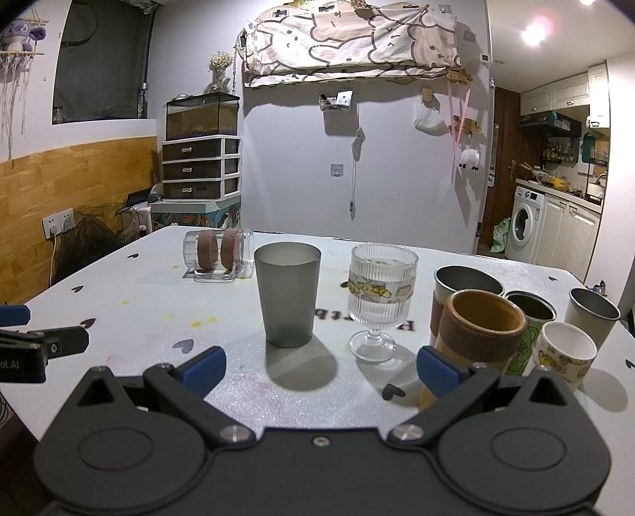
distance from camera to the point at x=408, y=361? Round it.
approx. 0.33 meters

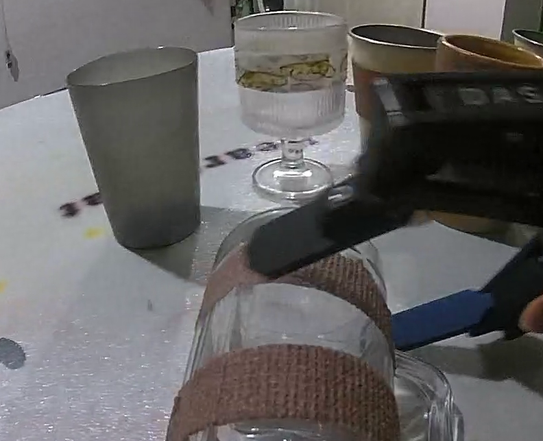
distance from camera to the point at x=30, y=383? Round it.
approx. 0.22 meters

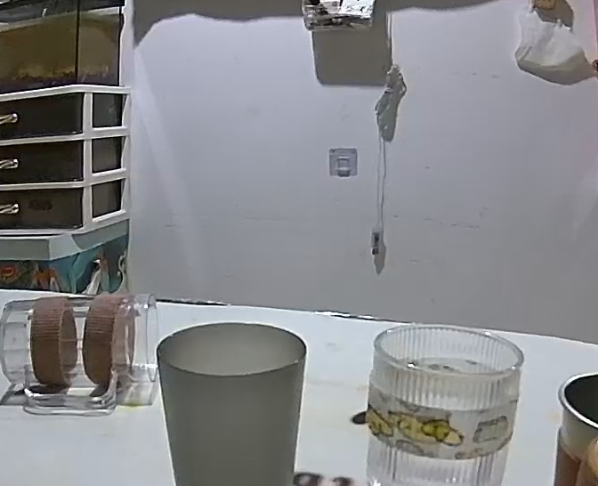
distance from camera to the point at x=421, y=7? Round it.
approx. 1.20 meters

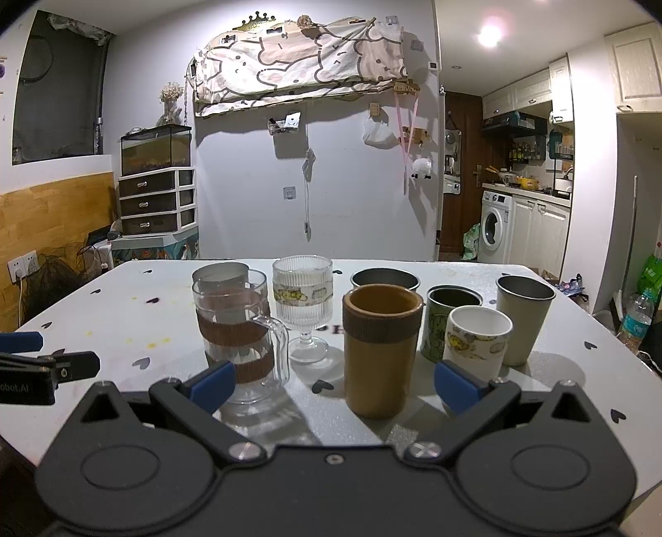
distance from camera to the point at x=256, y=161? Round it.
approx. 1.23 meters

